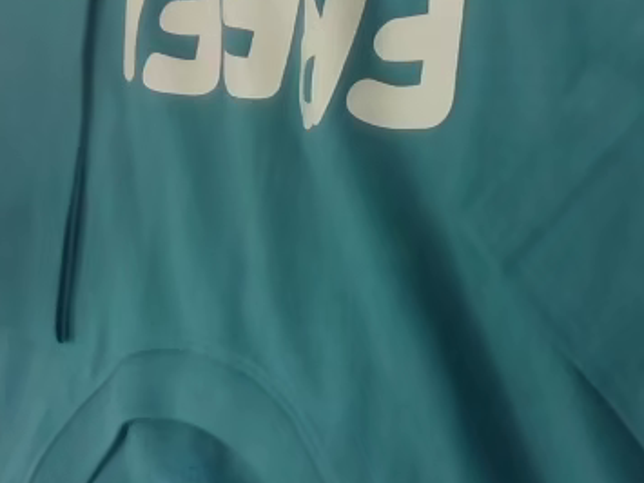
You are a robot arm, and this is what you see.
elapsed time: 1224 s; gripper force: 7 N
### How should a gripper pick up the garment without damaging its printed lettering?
Pinch a fold of plain fabric gently, away from the print, and lift slowly.

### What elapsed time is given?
1224 s

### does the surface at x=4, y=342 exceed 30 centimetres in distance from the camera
Yes

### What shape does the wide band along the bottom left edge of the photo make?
It makes a curved arch.

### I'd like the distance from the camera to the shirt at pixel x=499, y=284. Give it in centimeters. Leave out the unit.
27.0

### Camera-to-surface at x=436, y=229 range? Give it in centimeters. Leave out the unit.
28.5

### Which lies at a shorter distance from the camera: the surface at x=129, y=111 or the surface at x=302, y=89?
surface at x=302, y=89

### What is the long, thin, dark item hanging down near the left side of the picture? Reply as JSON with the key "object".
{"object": "drawstring or cord"}

